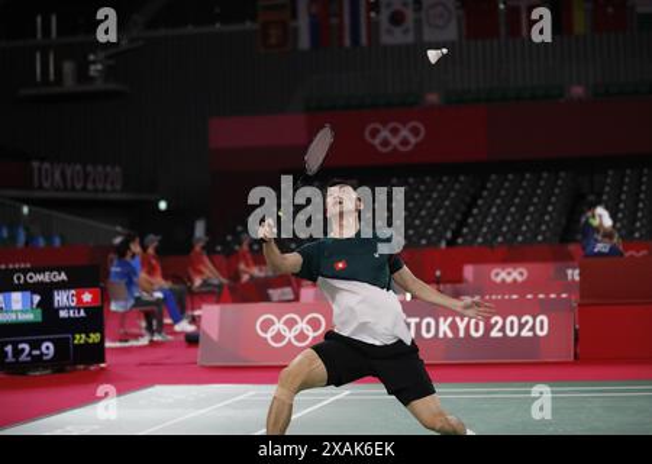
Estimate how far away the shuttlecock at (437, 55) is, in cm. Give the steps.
Endpoints: (426, 53), (448, 53)
Actual size ≈ 17.0 cm
Apparent size = 448 - 426 = 22 px
Focal length ≈ 1200 px
Distance from the camera = focal length × actual size / apparent size = 1200 × 17.0 / 22 = 927.3 cm
